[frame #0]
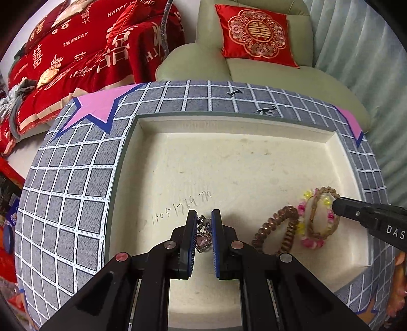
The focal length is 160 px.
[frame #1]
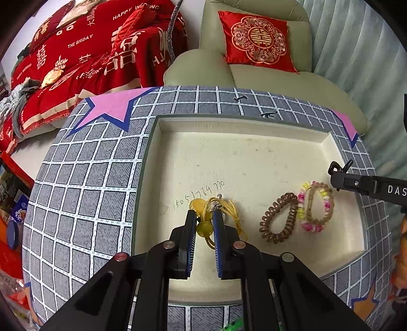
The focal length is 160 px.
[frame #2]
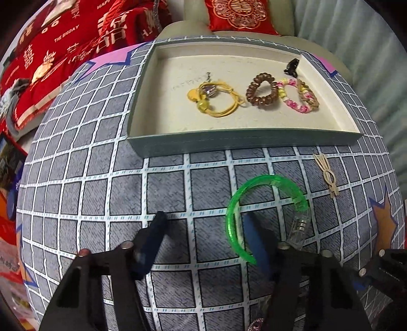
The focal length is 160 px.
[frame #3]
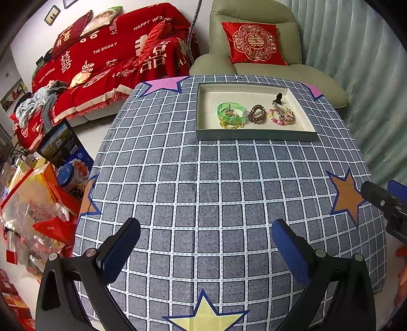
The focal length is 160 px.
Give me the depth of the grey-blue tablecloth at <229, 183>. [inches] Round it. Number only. 11
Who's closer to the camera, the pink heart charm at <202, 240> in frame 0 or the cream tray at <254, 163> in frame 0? pink heart charm
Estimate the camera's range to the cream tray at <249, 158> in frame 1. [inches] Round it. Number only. 8
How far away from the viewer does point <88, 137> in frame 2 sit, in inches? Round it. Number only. 6
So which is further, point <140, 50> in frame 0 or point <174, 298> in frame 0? point <140, 50> in frame 0
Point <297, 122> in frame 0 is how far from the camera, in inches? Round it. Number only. 7
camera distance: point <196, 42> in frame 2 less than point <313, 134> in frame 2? no
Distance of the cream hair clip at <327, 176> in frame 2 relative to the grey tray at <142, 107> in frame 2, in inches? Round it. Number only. 9
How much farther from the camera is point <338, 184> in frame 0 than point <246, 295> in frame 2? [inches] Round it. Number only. 3
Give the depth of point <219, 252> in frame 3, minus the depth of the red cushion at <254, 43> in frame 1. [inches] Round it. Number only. -13
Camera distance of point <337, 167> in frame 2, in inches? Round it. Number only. 6
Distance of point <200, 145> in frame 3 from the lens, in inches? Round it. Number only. 13
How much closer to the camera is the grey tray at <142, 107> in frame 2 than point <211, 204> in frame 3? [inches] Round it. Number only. 5
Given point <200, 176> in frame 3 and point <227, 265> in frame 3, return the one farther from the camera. point <200, 176> in frame 3
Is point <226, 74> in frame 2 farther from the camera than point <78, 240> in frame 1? yes
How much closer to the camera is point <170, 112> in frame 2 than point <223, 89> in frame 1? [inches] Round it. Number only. 5
